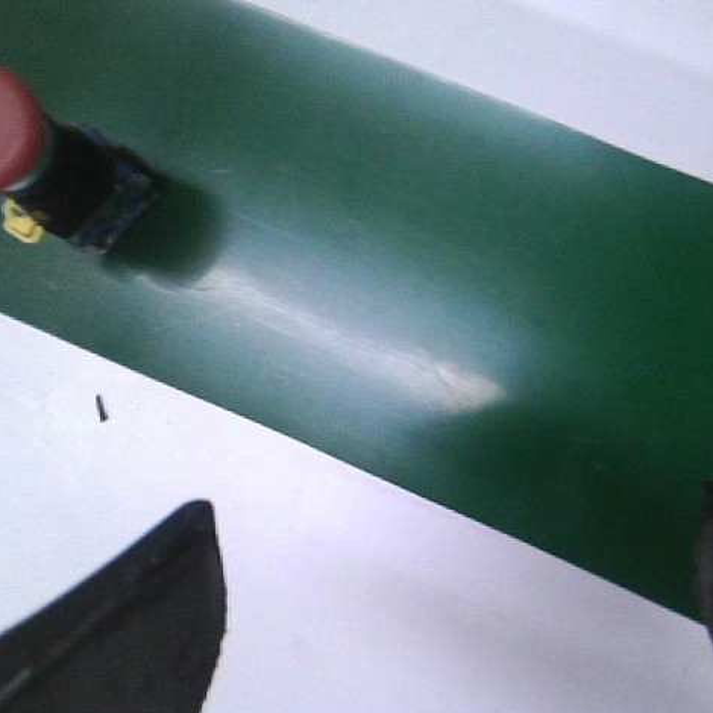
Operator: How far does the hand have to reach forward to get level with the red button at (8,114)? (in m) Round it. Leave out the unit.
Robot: 0.12
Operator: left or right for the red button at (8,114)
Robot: left
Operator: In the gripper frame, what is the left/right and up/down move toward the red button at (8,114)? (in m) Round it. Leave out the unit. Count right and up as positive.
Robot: -0.13, 0.06
